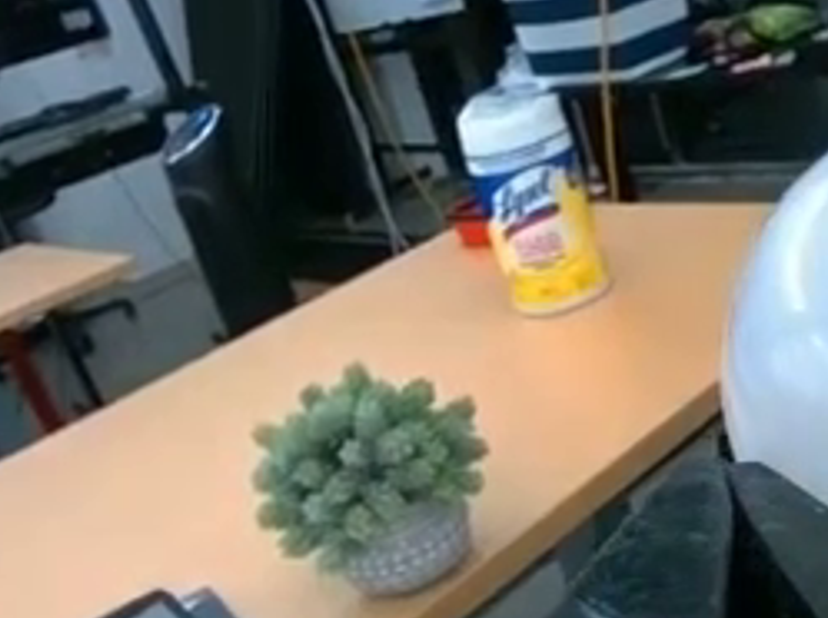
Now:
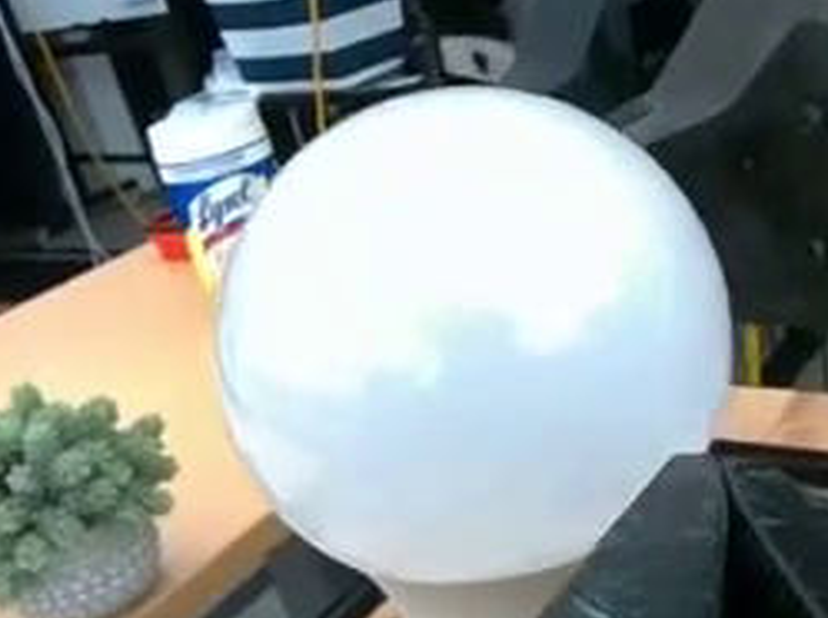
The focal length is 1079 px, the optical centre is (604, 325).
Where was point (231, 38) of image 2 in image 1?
[523, 32]
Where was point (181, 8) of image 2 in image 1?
[477, 5]
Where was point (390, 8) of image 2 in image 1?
out of view
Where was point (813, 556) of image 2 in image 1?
on the gripper
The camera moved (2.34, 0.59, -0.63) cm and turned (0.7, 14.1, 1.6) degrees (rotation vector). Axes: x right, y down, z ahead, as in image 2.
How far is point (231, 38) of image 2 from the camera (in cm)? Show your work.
Same point in image 1: (523, 32)
Lens distortion: small
Corrected for the turn = (523, 32) rotated by (-0.7, -14.1, -1.6) degrees = (237, 38)
Disparity in x = 237 - 231 = 6 px, too small to triangulate
Depth: about 242.3 cm
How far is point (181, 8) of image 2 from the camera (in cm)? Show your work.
Same point in image 1: (477, 5)
Lens distortion: small
Corrected for the turn = (477, 5) rotated by (-0.7, -14.1, -1.6) degrees = (185, 7)
Disparity in x = 185 - 181 = 4 px, too small to triangulate
Depth: about 350.4 cm
